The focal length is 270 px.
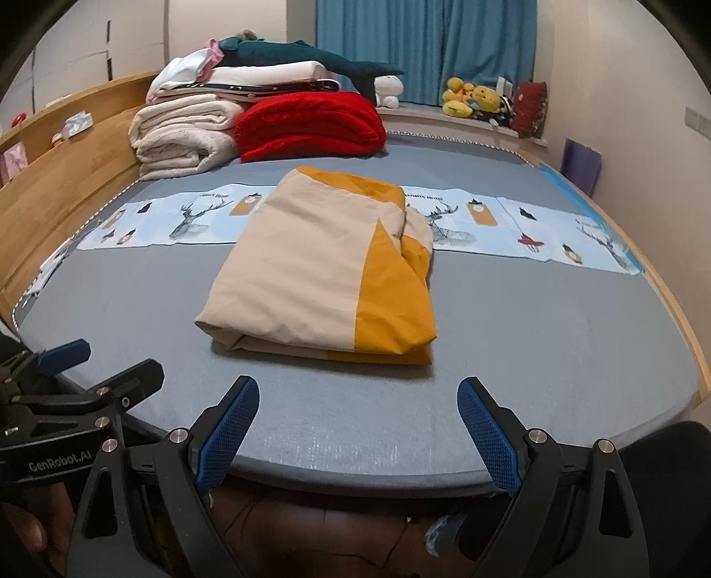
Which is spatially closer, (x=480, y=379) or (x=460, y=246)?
(x=480, y=379)

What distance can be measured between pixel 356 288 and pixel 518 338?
252 mm

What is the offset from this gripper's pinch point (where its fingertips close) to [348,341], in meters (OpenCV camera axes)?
(-0.009, 0.006, 0.161)

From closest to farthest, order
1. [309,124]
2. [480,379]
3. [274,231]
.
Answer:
[480,379] < [274,231] < [309,124]

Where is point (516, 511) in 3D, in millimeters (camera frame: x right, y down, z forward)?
(42, 55, 47)

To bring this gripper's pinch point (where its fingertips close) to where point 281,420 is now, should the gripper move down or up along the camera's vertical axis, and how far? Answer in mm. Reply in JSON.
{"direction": "down", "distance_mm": 95}

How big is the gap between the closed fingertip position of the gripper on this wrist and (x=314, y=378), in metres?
0.199

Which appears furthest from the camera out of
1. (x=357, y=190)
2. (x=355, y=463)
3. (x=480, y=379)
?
(x=357, y=190)

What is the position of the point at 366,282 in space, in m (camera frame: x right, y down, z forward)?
(0.012, -0.023, 0.332)

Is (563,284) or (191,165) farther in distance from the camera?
(191,165)

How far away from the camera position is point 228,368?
31.8cm

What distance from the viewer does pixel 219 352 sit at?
335mm

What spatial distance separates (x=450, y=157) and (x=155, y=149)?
1.290 meters

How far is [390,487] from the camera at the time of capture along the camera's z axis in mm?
227

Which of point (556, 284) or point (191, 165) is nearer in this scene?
point (556, 284)

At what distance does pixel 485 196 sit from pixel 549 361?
22.05 inches

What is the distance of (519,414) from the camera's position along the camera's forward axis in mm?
272

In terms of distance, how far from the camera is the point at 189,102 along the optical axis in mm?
740

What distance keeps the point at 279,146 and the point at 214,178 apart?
26.7cm

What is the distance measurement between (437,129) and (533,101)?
61.2cm

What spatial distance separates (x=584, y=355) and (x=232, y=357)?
530 millimetres

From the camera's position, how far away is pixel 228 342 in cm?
32.9

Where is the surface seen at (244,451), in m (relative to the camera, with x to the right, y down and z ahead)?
(-0.121, 0.161, 0.246)

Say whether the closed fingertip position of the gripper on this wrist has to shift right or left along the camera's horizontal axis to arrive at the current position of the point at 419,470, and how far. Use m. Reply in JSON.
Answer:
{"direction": "right", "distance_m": 0.063}

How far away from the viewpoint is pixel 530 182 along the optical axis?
0.857 m

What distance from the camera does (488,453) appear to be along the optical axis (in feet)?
0.278

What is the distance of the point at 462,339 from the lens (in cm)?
35.4
